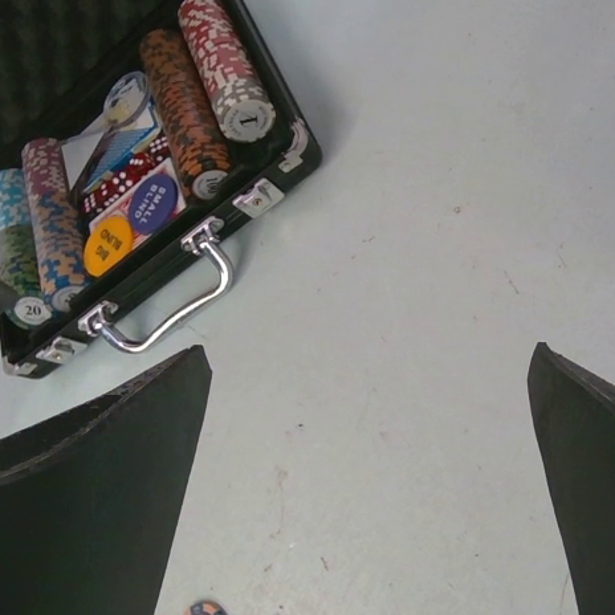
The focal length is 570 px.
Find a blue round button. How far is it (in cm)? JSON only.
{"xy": [154, 198], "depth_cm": 42.1}
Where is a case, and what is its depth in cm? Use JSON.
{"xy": [21, 45], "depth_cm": 46.5}
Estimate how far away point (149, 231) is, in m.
0.414
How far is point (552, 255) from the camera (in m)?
0.304
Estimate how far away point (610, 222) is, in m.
0.295
